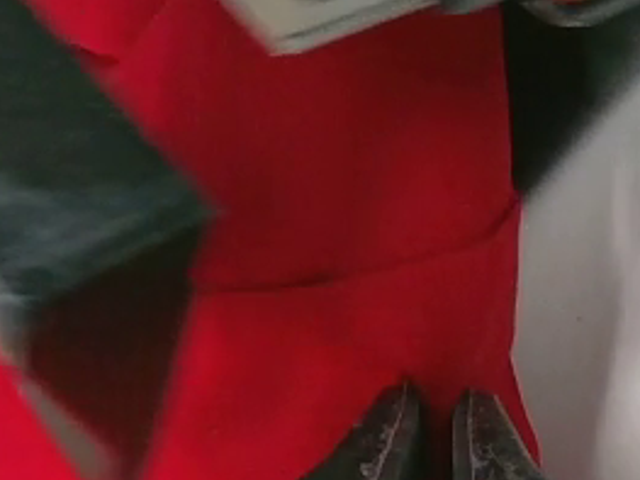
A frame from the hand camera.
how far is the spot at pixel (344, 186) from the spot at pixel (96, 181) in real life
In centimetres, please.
6.9 centimetres

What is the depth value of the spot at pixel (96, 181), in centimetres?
9.4 centimetres

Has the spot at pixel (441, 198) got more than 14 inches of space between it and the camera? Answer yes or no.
No

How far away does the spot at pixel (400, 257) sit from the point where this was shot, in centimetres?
15.5 centimetres

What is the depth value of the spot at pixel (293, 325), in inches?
6.5 inches

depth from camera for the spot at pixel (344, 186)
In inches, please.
6.2 inches

